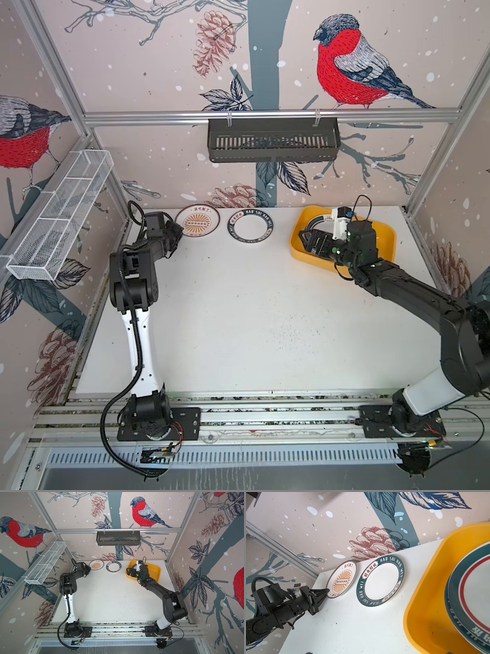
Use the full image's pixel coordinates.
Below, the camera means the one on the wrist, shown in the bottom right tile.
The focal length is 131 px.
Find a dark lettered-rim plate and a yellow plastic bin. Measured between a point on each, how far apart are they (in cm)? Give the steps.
Dark lettered-rim plate: at (379, 580), depth: about 42.7 cm
Yellow plastic bin: at (421, 611), depth: about 26.3 cm
Offset in the image plane: about 10.2 cm
Depth offset = 42.7 - 26.3 = 16.4 cm
Distance = sqrt(offset in the image plane^2 + depth offset^2) = sqrt(10.2^2 + 16.4^2) = 19.3 cm
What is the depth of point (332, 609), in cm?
50.6
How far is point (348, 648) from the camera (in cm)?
36.9
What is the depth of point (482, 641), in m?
0.175
